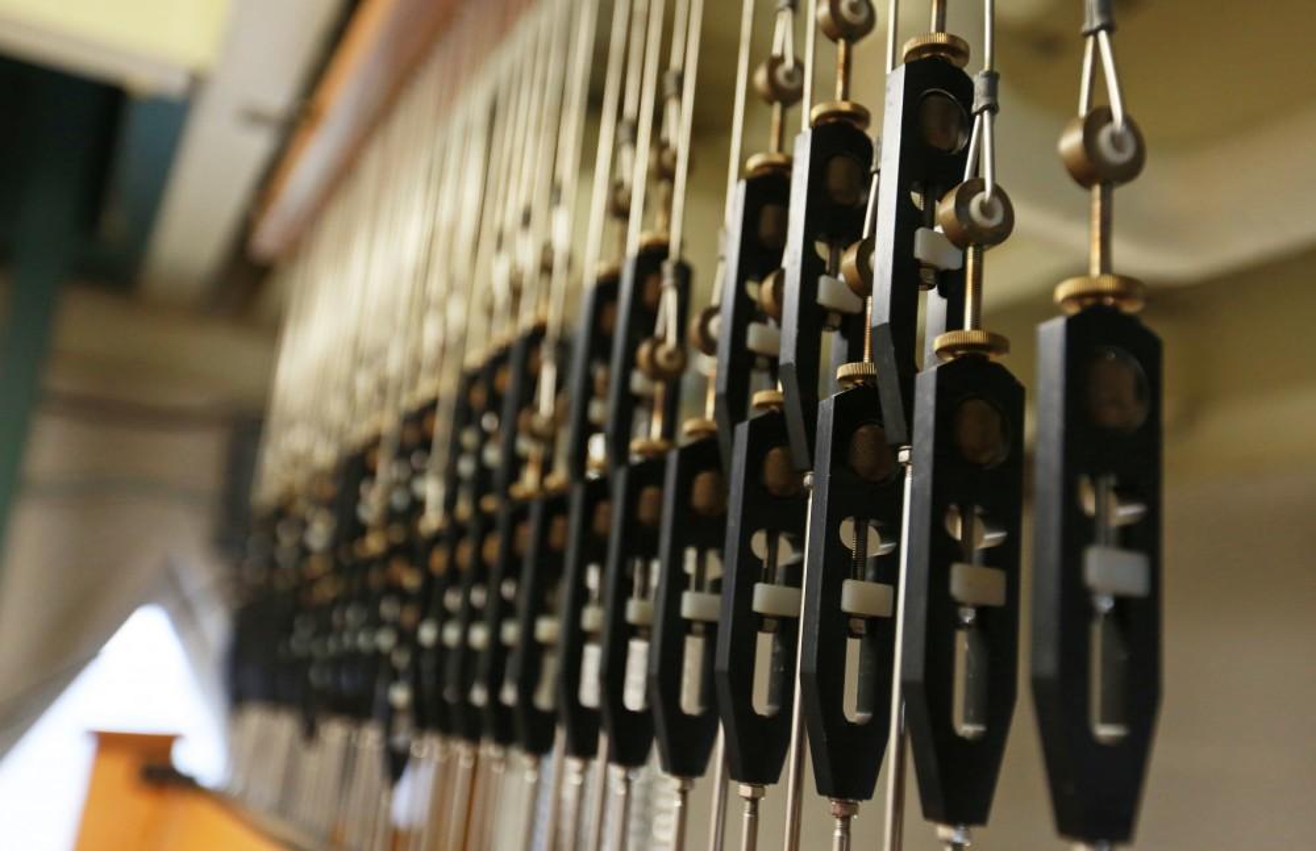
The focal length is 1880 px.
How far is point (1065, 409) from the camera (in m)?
0.408
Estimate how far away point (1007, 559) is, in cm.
44.3
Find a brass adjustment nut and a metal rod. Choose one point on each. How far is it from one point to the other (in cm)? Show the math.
Brass adjustment nut: pixel (1100, 292), depth: about 41.8 cm
Metal rod: pixel (1100, 230), depth: about 43.2 cm
Offset in the image plane: about 1.5 cm
Depth offset = 43.2 - 41.8 = 1.4 cm
Distance = sqrt(offset in the image plane^2 + depth offset^2) = sqrt(1.5^2 + 1.4^2) = 2.1 cm
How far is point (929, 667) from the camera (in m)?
0.429
